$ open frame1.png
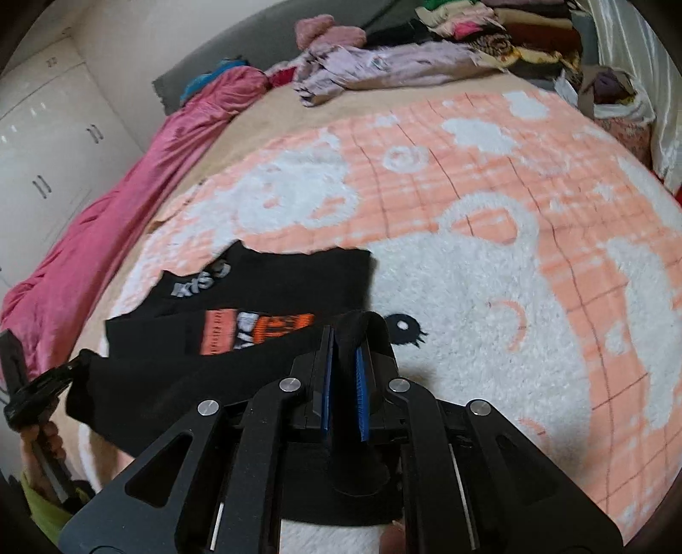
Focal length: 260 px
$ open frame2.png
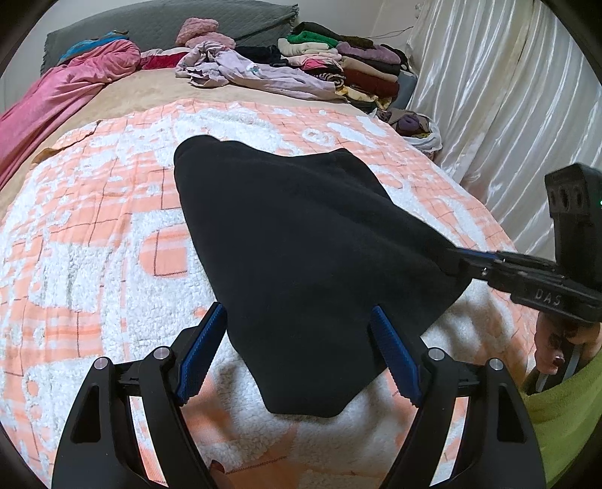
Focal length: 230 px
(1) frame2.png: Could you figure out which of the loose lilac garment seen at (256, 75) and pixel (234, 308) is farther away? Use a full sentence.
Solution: Of the loose lilac garment seen at (256, 75) and pixel (234, 308), the one farther from the camera is the loose lilac garment seen at (256, 75).
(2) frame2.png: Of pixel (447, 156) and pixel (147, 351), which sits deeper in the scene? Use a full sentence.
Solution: Given pixel (447, 156) and pixel (147, 351), the farther one from the lens is pixel (447, 156).
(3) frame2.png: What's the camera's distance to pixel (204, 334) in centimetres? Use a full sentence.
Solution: The z-distance from the camera to pixel (204, 334) is 8.4 cm.
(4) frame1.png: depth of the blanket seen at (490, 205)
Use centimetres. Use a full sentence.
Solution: Relative to the camera, the blanket seen at (490, 205) sits at a depth of 21.9 cm.
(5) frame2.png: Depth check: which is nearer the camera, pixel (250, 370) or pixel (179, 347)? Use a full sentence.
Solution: Of pixel (250, 370) and pixel (179, 347), the shallower in depth is pixel (179, 347).
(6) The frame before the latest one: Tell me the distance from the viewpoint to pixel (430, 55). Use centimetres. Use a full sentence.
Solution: Measured from the camera, pixel (430, 55) is 49.8 cm away.
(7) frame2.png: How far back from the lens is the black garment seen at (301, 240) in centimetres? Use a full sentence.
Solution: In camera coordinates, the black garment seen at (301, 240) has a depth of 14.3 cm.
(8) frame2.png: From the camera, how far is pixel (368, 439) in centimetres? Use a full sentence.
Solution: In camera coordinates, pixel (368, 439) has a depth of 11.1 cm.
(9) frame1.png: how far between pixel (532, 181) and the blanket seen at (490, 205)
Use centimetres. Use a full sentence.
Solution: The distance separating pixel (532, 181) and the blanket seen at (490, 205) is roughly 6.9 cm.
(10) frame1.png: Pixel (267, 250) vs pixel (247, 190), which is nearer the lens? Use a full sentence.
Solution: Of pixel (267, 250) and pixel (247, 190), nearest the camera position is pixel (267, 250).
